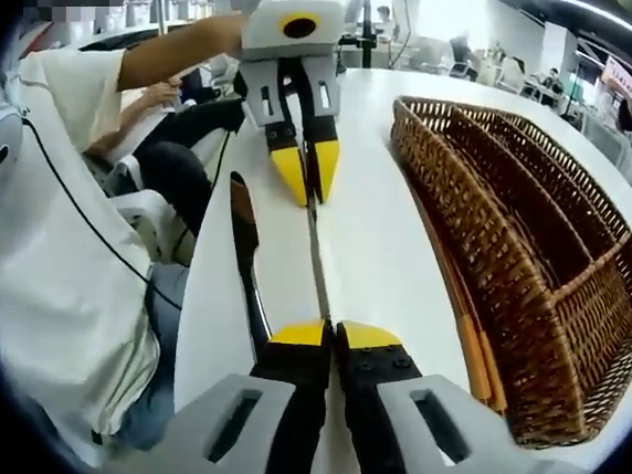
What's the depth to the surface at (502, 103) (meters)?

0.427 meters

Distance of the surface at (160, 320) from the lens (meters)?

0.309 meters

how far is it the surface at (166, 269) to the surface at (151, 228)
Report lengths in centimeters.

10.6 centimeters

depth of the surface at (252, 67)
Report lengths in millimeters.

147 millimeters

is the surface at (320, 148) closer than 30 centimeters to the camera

Yes

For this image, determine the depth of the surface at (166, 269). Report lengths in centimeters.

39.5 centimeters

